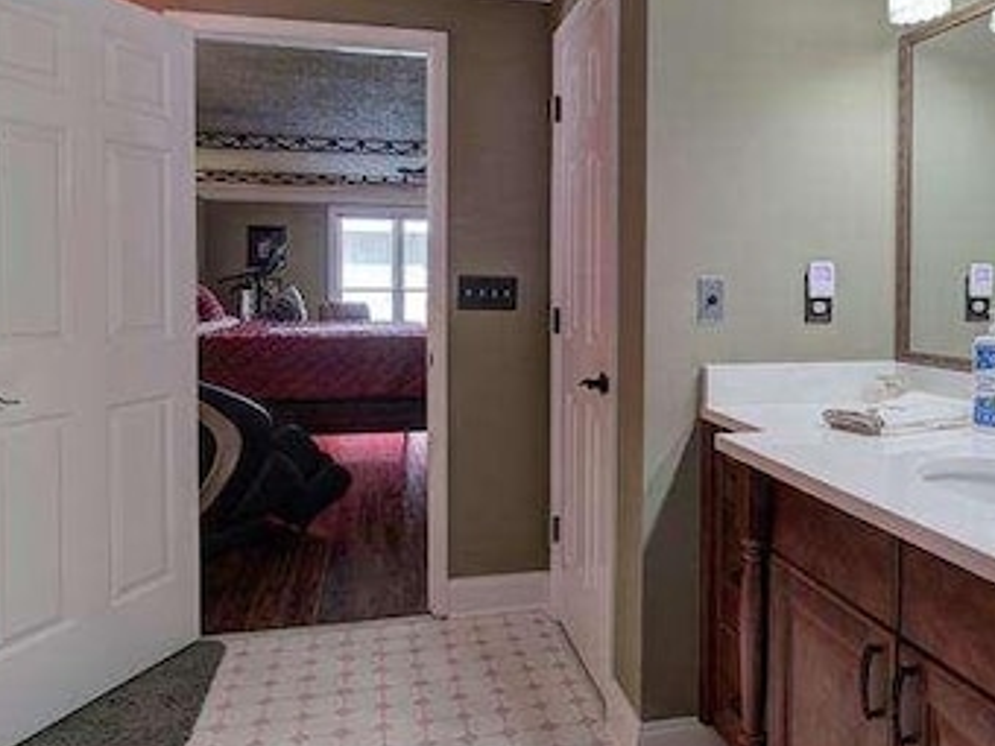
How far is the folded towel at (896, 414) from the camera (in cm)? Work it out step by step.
Edges: (824, 422), (970, 407)
True size ≈ 29.9 cm
Apparent size = √((970 - 824)² + (422 - 407)²) = 147 px
Focal length ≈ 810 px
Distance from the camera = focal length · true size / apparent size = 810 · 29.9 / 147 = 164.8 cm
